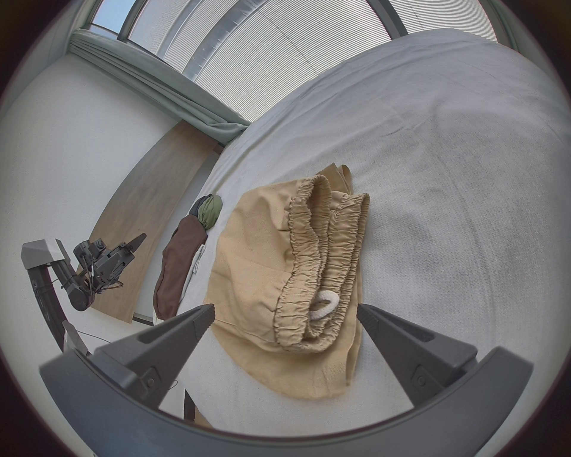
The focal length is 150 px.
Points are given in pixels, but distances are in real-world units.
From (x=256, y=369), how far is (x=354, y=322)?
107mm

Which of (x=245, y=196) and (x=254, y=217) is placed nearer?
(x=254, y=217)

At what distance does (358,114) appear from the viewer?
0.23 meters

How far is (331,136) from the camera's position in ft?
0.81

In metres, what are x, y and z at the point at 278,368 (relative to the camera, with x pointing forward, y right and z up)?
(0.109, -0.005, -0.125)

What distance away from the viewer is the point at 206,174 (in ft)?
3.62

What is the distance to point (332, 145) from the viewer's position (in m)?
0.23

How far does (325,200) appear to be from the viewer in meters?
0.15

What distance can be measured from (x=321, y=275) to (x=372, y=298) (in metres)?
0.05

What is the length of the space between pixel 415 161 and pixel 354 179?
0.240 ft

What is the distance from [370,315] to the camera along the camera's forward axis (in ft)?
0.24

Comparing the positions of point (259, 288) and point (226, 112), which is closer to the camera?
point (259, 288)

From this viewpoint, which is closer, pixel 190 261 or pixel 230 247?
pixel 230 247

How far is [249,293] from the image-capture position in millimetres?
131

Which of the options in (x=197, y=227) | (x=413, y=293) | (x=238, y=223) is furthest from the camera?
(x=197, y=227)

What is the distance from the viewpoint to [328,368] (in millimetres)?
84

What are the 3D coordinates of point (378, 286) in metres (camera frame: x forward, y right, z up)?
(0.109, 0.076, -0.046)

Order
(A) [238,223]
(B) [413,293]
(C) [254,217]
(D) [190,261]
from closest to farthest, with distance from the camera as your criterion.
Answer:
1. (B) [413,293]
2. (C) [254,217]
3. (A) [238,223]
4. (D) [190,261]

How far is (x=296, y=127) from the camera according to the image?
0.38 m

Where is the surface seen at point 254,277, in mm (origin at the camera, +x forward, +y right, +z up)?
(149, -30, -49)

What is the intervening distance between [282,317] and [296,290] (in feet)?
0.08

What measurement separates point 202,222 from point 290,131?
398 mm

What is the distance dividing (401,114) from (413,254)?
0.20 metres
